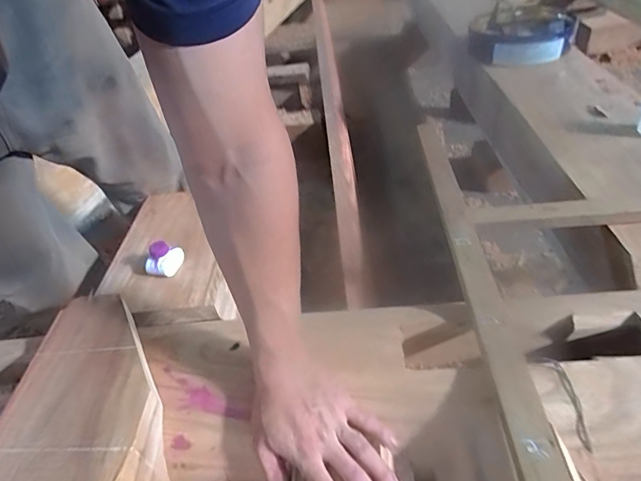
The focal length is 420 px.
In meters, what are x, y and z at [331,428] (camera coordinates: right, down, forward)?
(0.012, 0.195, 0.439)

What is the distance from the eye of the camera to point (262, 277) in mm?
373

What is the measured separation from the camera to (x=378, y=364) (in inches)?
19.74

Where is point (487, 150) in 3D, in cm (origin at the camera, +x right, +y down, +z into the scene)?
(54.6, -29.4, 138.9)

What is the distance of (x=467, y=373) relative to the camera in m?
0.471

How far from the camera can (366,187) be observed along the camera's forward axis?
1.490 metres

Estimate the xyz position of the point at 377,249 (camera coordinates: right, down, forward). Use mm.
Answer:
(187, 30, 1382)

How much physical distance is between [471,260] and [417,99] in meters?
1.488

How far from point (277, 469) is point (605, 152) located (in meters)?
0.755

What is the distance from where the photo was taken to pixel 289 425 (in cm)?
43.3

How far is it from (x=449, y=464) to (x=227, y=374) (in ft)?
0.874

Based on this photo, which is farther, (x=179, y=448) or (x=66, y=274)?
(x=66, y=274)

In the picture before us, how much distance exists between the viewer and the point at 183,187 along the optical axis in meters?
0.882

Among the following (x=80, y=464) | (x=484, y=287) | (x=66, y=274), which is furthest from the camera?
(x=66, y=274)

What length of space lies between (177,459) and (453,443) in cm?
31.2

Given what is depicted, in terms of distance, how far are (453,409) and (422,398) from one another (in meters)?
0.034

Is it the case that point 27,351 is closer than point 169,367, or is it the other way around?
point 169,367

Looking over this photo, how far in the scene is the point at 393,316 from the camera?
0.556 metres

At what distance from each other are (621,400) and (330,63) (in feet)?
4.750

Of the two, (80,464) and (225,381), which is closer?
(80,464)

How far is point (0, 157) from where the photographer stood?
0.587 meters

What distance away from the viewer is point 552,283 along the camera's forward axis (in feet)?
3.380

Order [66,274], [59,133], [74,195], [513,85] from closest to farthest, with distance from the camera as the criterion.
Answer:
[59,133] → [66,274] → [513,85] → [74,195]
